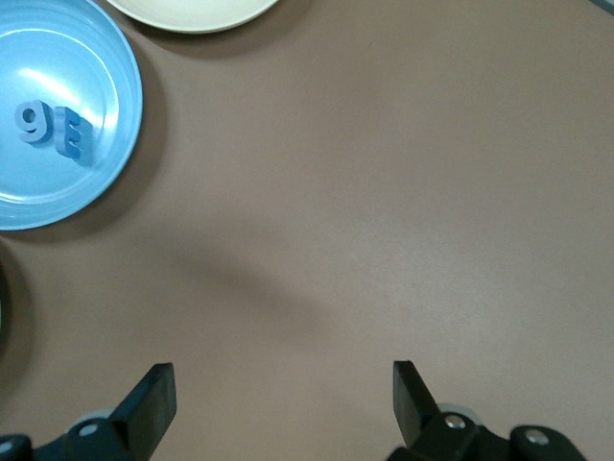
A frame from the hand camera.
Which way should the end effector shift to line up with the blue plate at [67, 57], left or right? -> left
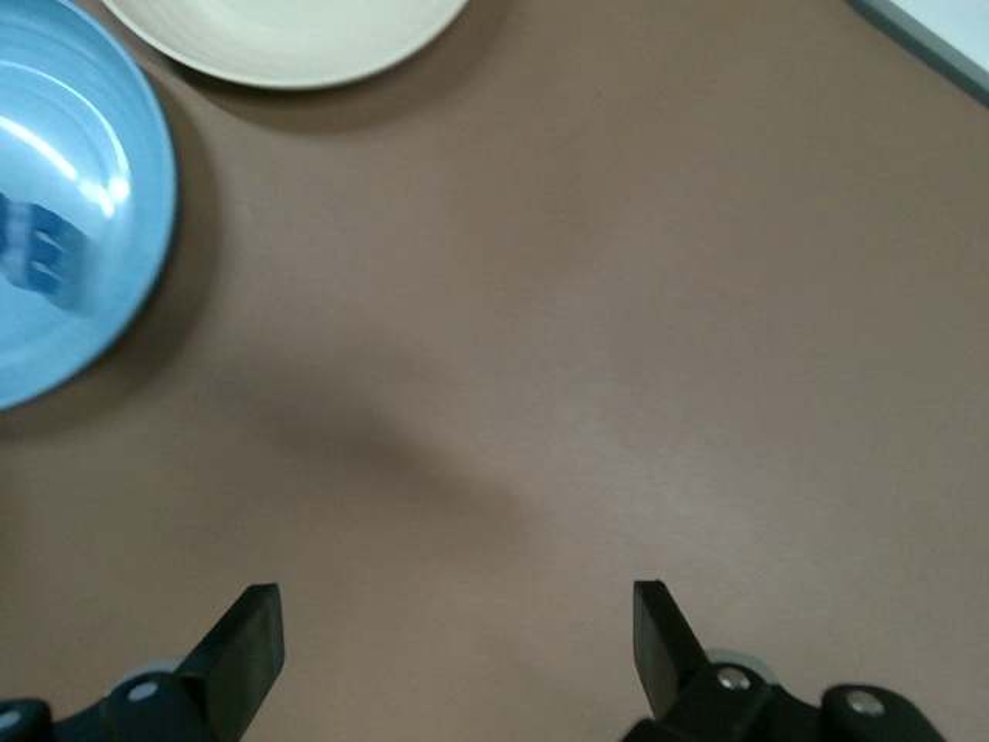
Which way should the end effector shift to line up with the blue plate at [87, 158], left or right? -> left
